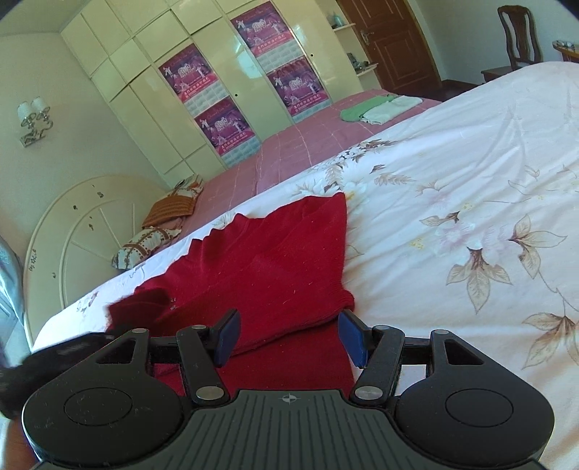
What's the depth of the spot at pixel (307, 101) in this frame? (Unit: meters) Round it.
2.04 meters

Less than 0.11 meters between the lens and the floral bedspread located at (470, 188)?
No

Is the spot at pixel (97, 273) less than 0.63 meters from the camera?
No

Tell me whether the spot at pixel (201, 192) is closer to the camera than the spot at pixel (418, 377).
No

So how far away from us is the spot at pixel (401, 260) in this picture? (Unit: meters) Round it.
0.21 meters

